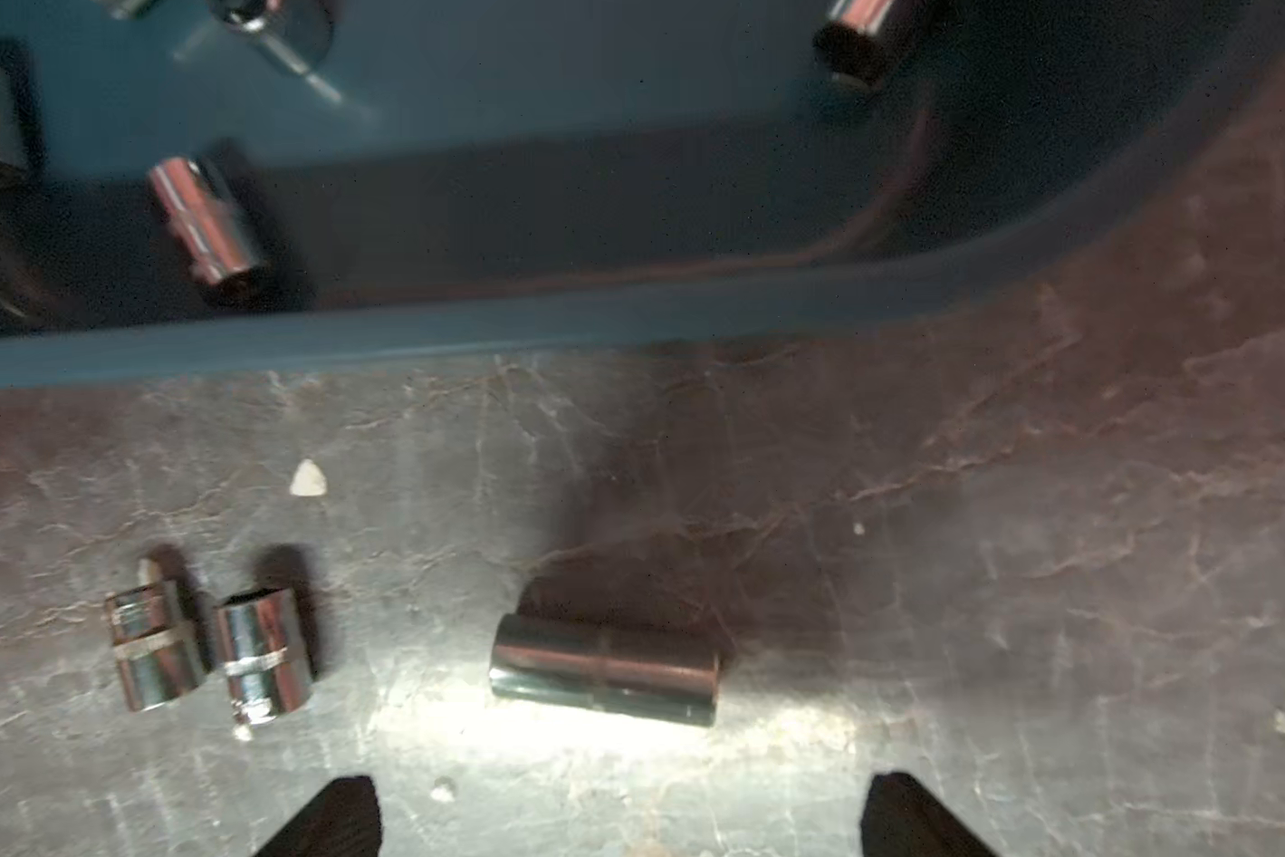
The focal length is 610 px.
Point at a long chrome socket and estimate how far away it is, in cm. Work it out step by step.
Location: (606, 674)
Edges: (491, 649), (720, 682)
Apparent size = √((720 - 491)² + (682 - 649)²) = 231 px
Actual size ≈ 5.0 cm
Distance from the camera = focal length · actual size / apparent size = 610 · 5.0 / 231 = 13.2 cm
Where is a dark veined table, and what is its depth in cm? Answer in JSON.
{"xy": [1071, 592], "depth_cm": 12.9}
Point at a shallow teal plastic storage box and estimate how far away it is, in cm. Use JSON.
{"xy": [411, 333], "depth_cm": 7.0}
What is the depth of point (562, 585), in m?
0.141
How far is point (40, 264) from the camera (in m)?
0.141
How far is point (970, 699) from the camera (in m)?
0.134
